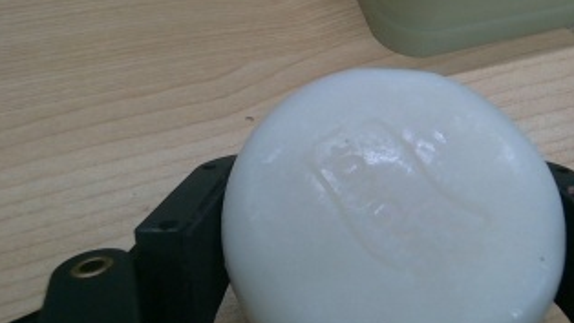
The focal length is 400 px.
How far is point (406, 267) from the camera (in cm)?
6.6
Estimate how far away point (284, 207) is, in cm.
7.0
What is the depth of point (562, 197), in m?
0.08
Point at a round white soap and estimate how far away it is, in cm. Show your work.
Position in the image: (395, 238)
Opposite edges: (223, 223), (562, 223)
Size in the image = 562 − 223 = 339 px
True size ≈ 6.1 cm
Depth = focal length × true size ÷ size in the image = 400 × 6.1 ÷ 339 = 7.2 cm
